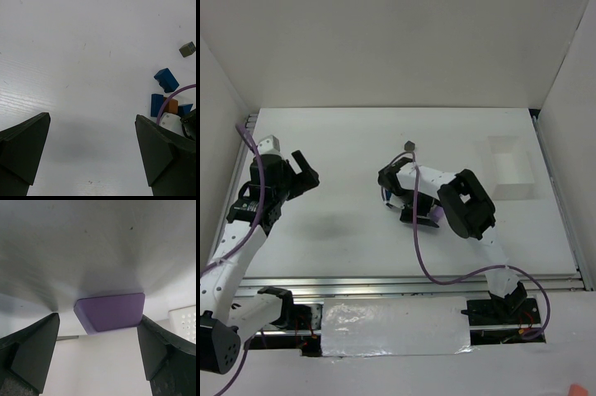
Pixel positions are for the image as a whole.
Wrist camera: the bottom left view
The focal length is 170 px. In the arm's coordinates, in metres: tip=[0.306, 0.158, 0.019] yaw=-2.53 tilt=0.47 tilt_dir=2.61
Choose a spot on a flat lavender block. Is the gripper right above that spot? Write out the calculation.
Flat lavender block: pixel (111, 311)
Going straight down, the gripper lands at: (95, 306)
Error right in the image ≈ 0.011 m
Error up in the image ≈ 0.029 m, ignoring height (the point only appears below the landing spot because of the viewpoint)
Image right, in the arm's axes = (cos(yaw), sin(yaw)) = (cos(-2.53), sin(-2.53)) = (-0.819, -0.574)
Image up, in the arm's axes = (-sin(yaw), cos(yaw)) = (0.574, -0.819)
Move = error right × image right + error up × image up = 0.011 × (-0.819, -0.574) + 0.029 × (0.574, -0.819) = (0.008, -0.030) m
New position = tip + move = (0.306, 0.158) + (0.008, -0.030) = (0.314, 0.128) m
Length of the move = √(0.008² + (-0.030)²) = 0.031 m
Lined up (within 0.02 m)? 0.031 ≥ 0.02, so no
